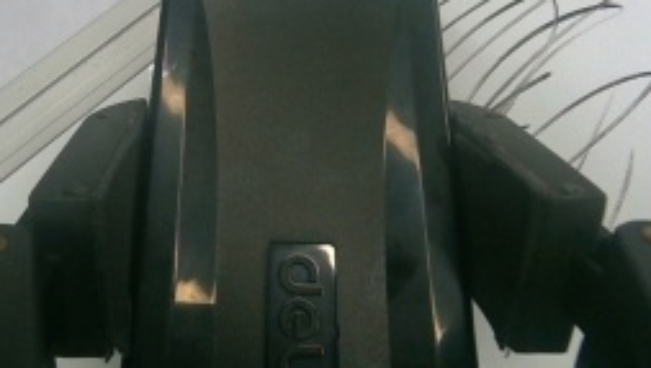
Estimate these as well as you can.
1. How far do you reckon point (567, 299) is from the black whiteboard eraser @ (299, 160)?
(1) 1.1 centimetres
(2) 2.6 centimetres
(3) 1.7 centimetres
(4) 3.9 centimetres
4
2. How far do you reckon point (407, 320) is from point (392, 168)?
2.1 centimetres
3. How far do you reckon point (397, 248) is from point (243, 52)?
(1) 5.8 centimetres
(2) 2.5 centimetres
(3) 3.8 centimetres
3
